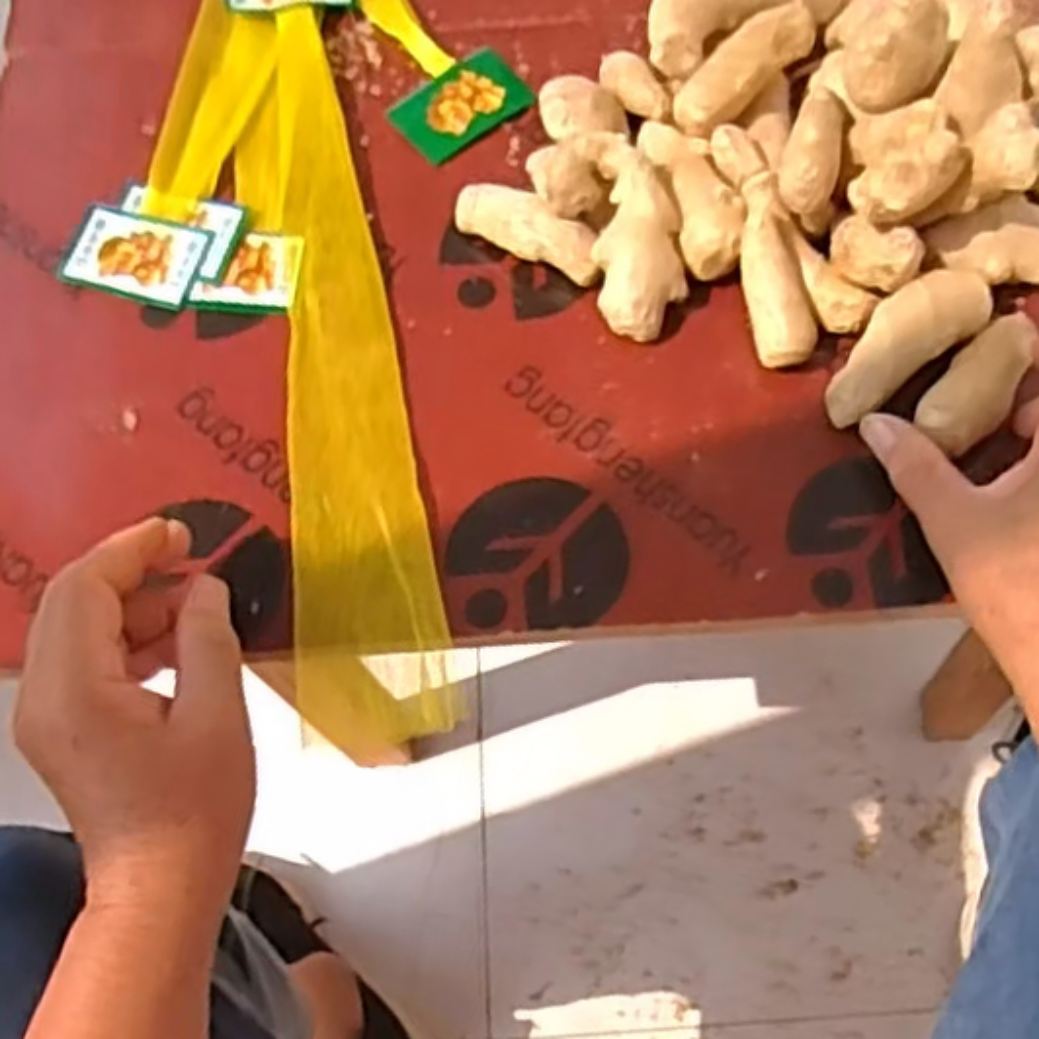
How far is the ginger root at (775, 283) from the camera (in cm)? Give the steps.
Edges: (751, 178), (797, 367)
Physical size ≈ 8.0 cm
Size in pixels = √((797 − 751)² + (367 − 178)²) = 195 px
Focal length ≈ 1140 px
Depth = focal length × physical size / size in pixels = 1140 × 8.0 / 195 = 46.8 cm
